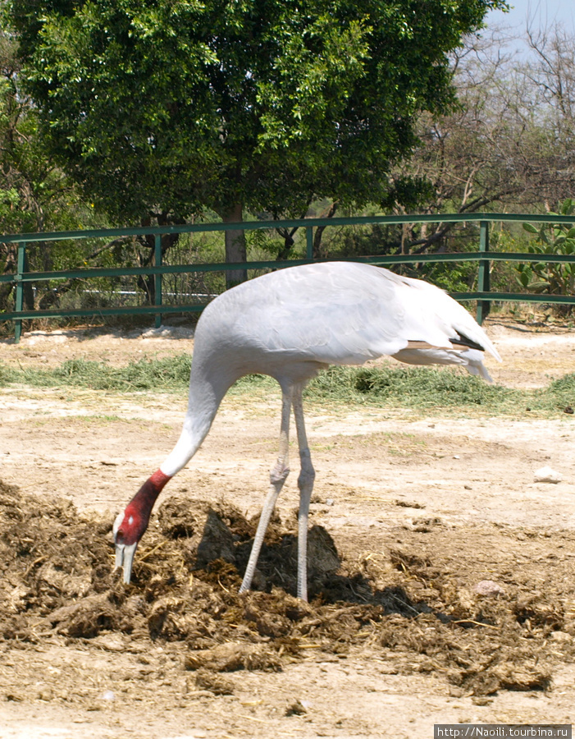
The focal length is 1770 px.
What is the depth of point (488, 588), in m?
8.812
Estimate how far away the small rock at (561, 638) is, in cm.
792.6
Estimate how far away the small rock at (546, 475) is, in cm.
1244.5
